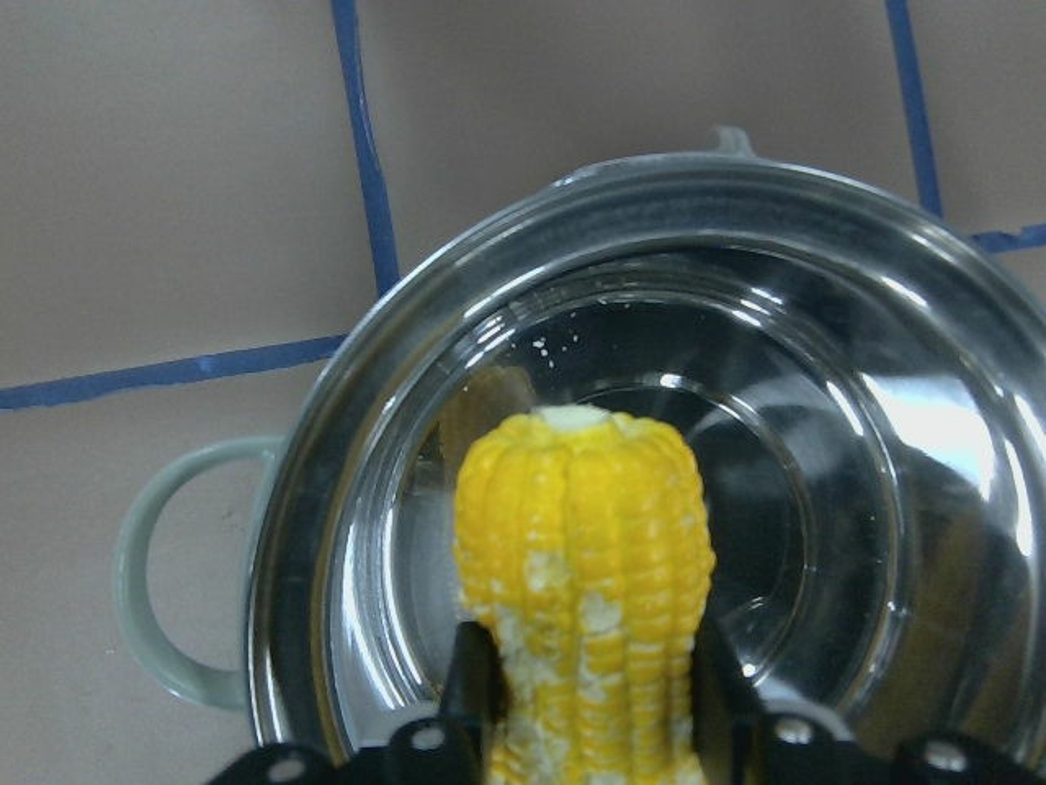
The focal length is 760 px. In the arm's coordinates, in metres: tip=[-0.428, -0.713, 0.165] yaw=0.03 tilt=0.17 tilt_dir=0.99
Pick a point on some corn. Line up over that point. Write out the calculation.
Corn: at (581, 571)
Spot straight below the gripper: (586, 667)
Gap right in the image ≈ -0.003 m
Gap up in the image ≈ 0.023 m
Image right, in the arm's axes = (cos(yaw), sin(yaw)) = (cos(0.03), sin(0.03)) = (1.000, 0.030)
Image up, in the arm's axes = (-sin(yaw), cos(yaw)) = (-0.030, 1.000)
Move = gap right × image right + gap up × image up = -0.003 × (1.000, 0.030) + 0.023 × (-0.030, 1.000) = (-0.004, 0.023) m
Goal = tip + move = (-0.428, -0.713) + (-0.004, 0.023) = (-0.432, -0.690) m
Length of the move = √((-0.004)² + 0.023²) = 0.023 m
Already lined up (within 0.02 m)? 0.023 ≥ 0.02, so no
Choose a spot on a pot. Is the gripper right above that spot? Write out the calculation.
Pot: at (309, 525)
Spot straight below the gripper: (586, 667)
Gap right in the image ≈ -0.064 m
Gap up in the image ≈ 0.027 m
Image right, in the arm's axes = (cos(yaw), sin(yaw)) = (cos(0.03), sin(0.03)) = (1.000, 0.030)
Image up, in the arm's axes = (-sin(yaw), cos(yaw)) = (-0.030, 1.000)
Move = gap right × image right + gap up × image up = -0.064 × (1.000, 0.030) + 0.027 × (-0.030, 1.000) = (-0.065, 0.025) m
Goal = tip + move = (-0.428, -0.713) + (-0.065, 0.025) = (-0.493, -0.688) m
Length of the move = √((-0.065)² + 0.025²) = 0.070 m
Lined up (within 0.02 m)? 0.070 ≥ 0.02, so no
